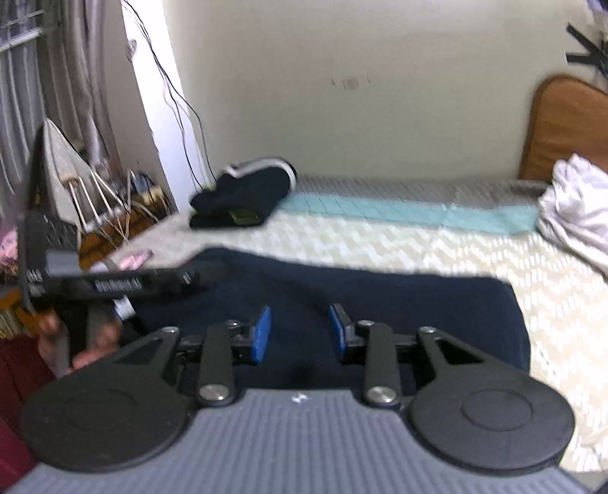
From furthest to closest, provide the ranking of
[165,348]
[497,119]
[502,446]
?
[497,119], [165,348], [502,446]

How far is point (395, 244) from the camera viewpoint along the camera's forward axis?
39.5cm

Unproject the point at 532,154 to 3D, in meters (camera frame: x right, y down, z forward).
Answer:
(0.346, -0.154, 0.308)

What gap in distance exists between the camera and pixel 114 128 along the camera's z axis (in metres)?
0.79

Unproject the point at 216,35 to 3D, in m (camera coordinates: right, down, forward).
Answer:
(-0.224, -0.548, 0.525)

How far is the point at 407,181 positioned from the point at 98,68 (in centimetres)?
117.7

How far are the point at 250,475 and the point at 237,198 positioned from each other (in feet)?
1.51

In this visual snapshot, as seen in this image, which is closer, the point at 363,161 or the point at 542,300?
the point at 542,300

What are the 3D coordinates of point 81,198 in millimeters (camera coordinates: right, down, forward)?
(-661, -166, 626)

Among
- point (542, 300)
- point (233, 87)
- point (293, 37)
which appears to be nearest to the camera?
point (542, 300)

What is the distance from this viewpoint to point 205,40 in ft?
1.80

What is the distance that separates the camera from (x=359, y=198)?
0.55 metres

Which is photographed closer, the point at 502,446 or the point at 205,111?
the point at 502,446

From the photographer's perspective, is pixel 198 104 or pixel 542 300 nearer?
pixel 542 300

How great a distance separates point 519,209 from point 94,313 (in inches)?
21.80

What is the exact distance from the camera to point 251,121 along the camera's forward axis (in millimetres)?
610

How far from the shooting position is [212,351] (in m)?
0.08

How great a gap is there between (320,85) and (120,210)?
68.4 centimetres

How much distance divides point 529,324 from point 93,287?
366 millimetres

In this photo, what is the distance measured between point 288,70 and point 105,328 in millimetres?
546

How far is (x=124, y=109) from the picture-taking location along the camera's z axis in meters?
0.69

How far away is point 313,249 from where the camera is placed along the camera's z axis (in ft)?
1.41

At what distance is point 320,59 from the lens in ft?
1.43
